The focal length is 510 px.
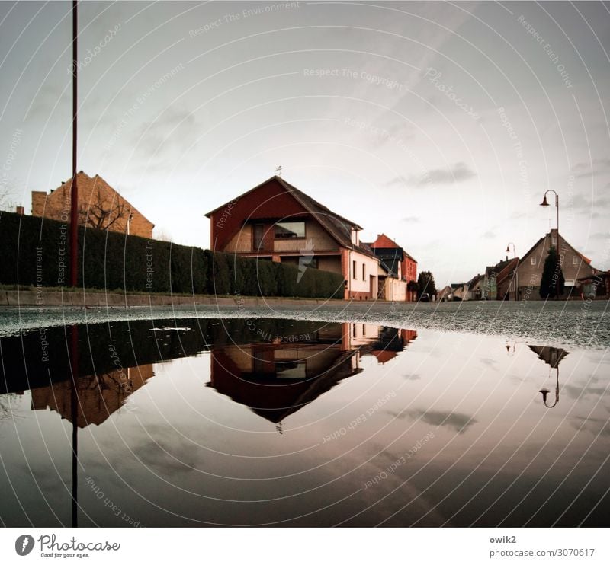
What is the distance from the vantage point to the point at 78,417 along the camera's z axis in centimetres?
342

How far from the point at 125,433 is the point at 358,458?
1.44 meters

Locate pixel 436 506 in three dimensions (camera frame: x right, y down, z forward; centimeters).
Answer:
(53, 90, 205)

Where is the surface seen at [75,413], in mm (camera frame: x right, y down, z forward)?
(-1578, 903, 3518)

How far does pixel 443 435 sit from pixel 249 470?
3.93 ft

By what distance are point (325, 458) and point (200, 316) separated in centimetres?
1204

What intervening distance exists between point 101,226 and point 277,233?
15640 millimetres

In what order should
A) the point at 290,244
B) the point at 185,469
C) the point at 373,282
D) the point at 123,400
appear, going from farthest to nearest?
the point at 373,282
the point at 290,244
the point at 123,400
the point at 185,469

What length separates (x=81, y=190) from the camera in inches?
1833

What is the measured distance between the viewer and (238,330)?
10141 millimetres

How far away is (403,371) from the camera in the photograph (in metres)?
5.29

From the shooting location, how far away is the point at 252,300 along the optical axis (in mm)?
24516

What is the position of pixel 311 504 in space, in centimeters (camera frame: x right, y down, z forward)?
(3, 91, 209)

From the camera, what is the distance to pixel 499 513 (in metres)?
2.00

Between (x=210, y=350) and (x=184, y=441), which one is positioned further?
(x=210, y=350)

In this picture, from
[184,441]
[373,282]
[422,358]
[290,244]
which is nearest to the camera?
[184,441]

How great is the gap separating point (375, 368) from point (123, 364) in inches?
108

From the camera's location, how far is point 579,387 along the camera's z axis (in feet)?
14.0

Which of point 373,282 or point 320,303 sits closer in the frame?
point 320,303

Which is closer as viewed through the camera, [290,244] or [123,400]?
[123,400]

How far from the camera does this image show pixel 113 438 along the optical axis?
297cm

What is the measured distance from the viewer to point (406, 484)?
7.42 feet

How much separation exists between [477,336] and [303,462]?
741cm
